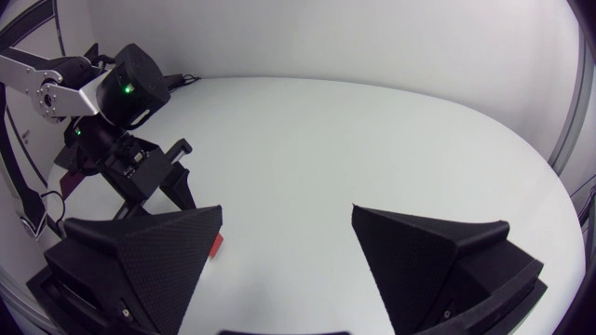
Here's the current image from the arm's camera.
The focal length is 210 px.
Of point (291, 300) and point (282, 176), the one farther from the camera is point (282, 176).
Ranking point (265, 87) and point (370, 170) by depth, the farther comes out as point (265, 87).
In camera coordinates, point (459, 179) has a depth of 297 mm.
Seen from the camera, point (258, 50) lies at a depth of 769 mm.
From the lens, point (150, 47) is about 1030 mm away.
